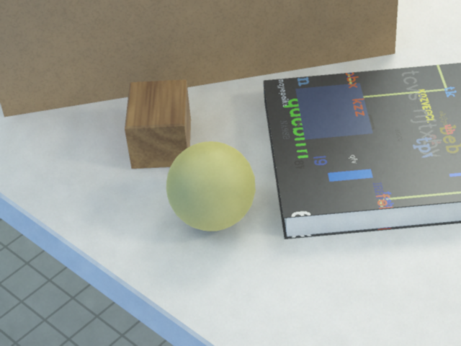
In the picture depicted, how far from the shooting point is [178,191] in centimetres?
62.3

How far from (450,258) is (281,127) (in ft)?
0.485

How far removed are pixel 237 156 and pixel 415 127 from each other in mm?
134

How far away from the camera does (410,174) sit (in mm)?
652

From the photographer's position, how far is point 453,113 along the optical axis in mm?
693

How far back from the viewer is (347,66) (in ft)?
2.532

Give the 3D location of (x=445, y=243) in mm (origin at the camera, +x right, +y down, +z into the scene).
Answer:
(134, 44, 634)

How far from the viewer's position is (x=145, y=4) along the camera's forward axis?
71.0 cm

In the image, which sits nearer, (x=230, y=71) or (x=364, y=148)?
(x=364, y=148)

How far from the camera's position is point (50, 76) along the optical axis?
0.736 metres

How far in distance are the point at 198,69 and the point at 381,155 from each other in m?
0.165

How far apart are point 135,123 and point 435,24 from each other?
274 mm

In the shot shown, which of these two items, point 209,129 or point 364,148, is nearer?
point 364,148

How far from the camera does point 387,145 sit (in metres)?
0.673

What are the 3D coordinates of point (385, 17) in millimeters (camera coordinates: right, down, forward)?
(116, -116, 755)

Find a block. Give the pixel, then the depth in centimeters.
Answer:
(157, 122), 67.6 centimeters

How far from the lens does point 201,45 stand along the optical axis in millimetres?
742

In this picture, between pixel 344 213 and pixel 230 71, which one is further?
pixel 230 71
